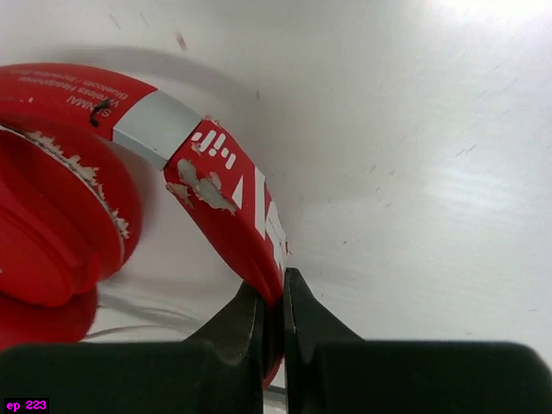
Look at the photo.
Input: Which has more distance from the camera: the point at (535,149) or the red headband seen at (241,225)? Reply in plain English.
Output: Of the red headband seen at (241,225) and the point at (535,149), the more distant from the viewpoint is the point at (535,149).
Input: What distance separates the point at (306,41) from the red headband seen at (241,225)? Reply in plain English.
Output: The estimated distance from the red headband seen at (241,225) to the point at (306,41) is 7.8 centimeters.
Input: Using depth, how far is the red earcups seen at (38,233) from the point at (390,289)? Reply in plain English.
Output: As the crow flies, the red earcups seen at (38,233) to the point at (390,289) is 15.6 centimeters.
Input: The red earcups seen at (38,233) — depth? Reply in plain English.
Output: The distance between the lens and the red earcups seen at (38,233) is 13.3 centimeters.
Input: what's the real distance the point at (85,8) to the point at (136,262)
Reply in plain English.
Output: The distance of the point at (85,8) from the point at (136,262) is about 12.7 centimeters.
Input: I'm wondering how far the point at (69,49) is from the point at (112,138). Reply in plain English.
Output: The distance from the point at (112,138) to the point at (69,49) is 9.5 centimeters.
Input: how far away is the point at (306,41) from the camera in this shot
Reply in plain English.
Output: Along the camera's viewing axis, the point at (306,41) is 13.6 centimeters out.
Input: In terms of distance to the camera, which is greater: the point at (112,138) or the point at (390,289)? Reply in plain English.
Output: When the point at (112,138) and the point at (390,289) are compared by camera distance, the farther is the point at (390,289).
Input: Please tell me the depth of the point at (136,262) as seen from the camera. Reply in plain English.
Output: The point at (136,262) sits 21.1 centimeters from the camera.
